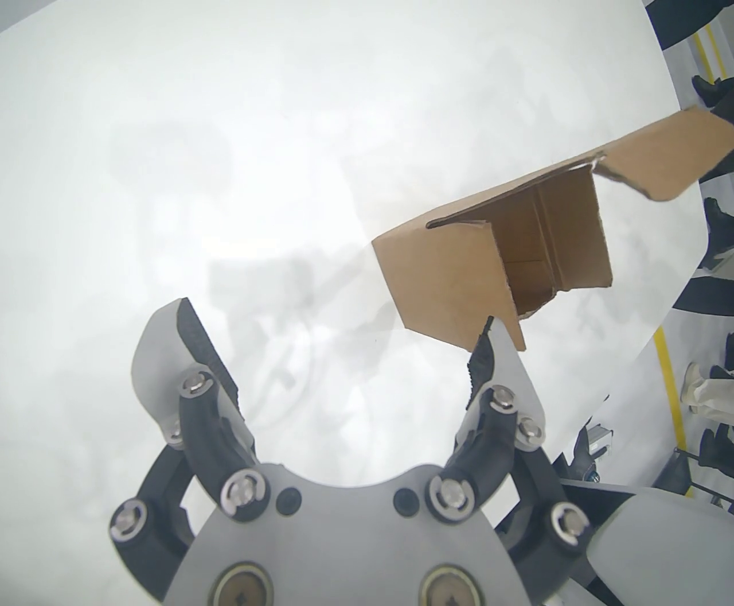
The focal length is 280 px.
<question>Need depth of the surface at (477, 526) from the camera.</question>
<answer>Roughly 2.1 in from the viewpoint.</answer>
<question>Checking: how far is the surface at (530, 494) from my camera right now?</question>
<answer>About 2.8 in.</answer>
<question>What's farther from the viewpoint: the surface at (377, 319) or the surface at (514, 395)?</question>
<answer>It's the surface at (377, 319).</answer>
